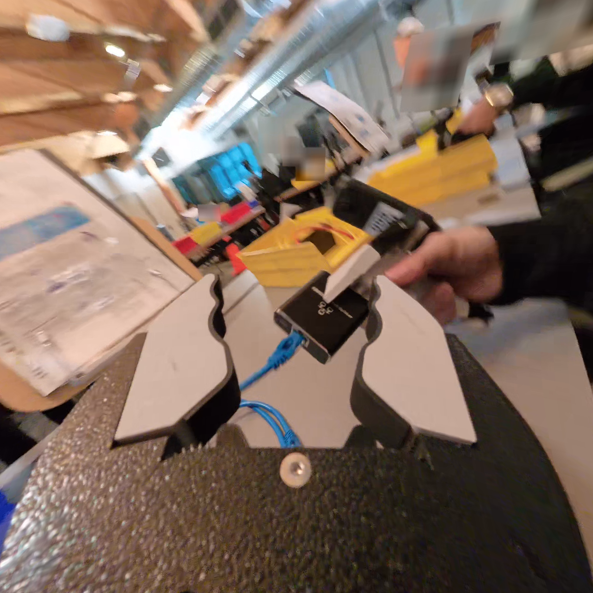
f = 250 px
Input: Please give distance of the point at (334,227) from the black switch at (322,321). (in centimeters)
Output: 48.7 centimetres
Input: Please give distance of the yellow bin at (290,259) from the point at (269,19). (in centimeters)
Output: 553.9 centimetres
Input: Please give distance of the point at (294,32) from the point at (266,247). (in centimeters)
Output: 579.2 centimetres
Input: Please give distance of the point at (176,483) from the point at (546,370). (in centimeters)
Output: 27.4 centimetres
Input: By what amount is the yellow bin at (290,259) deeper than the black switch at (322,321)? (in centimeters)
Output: 32.9 centimetres
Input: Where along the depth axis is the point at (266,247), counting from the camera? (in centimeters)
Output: 68.6 centimetres
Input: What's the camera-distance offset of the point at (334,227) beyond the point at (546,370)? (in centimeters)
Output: 41.9 centimetres
